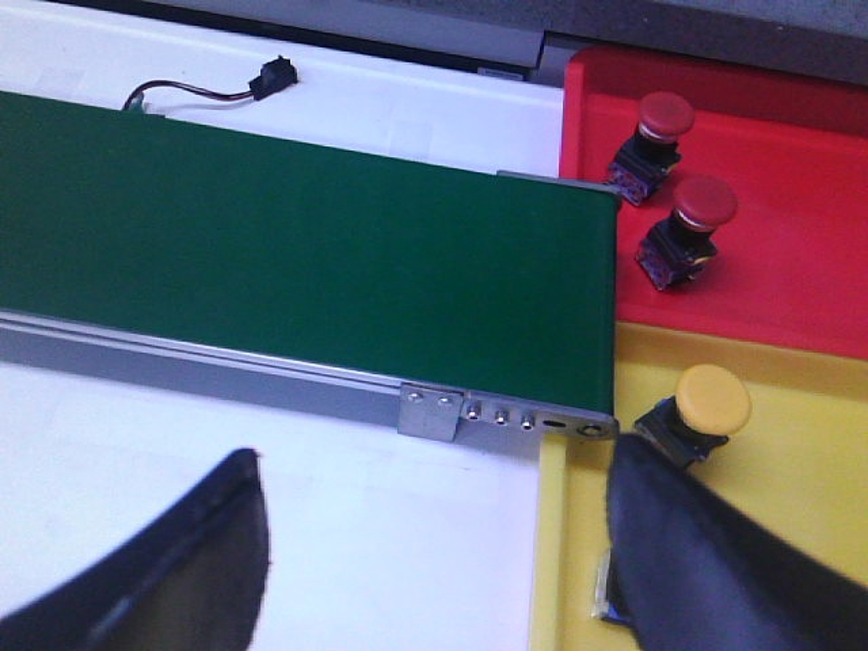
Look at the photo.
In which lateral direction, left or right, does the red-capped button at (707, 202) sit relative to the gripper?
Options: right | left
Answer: right
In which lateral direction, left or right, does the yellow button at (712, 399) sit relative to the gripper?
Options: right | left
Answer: right
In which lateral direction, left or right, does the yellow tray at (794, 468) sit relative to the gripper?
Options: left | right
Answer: right
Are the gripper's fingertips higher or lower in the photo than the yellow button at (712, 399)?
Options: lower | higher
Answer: lower
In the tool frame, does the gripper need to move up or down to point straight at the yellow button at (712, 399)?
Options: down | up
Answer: down
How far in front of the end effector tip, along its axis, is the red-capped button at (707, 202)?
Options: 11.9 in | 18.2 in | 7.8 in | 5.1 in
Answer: 11.9 in
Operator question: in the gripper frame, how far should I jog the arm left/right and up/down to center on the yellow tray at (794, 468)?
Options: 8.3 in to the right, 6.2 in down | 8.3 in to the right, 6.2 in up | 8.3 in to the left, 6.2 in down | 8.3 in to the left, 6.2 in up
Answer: 8.3 in to the right, 6.2 in down
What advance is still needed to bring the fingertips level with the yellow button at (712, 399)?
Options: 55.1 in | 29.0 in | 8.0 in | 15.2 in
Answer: 8.0 in
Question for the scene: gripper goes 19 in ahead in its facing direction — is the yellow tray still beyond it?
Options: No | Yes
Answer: No
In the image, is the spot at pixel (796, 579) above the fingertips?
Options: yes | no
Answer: no
